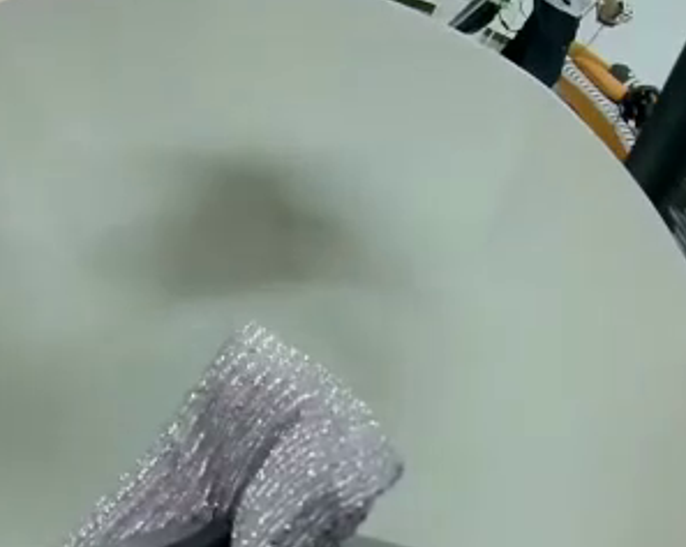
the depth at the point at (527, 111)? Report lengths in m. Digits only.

0.138

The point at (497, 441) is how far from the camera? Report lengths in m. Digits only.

0.120

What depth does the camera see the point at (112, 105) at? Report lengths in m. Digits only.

0.116

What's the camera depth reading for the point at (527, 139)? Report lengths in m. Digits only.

0.138

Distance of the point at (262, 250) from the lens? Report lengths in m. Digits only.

0.129

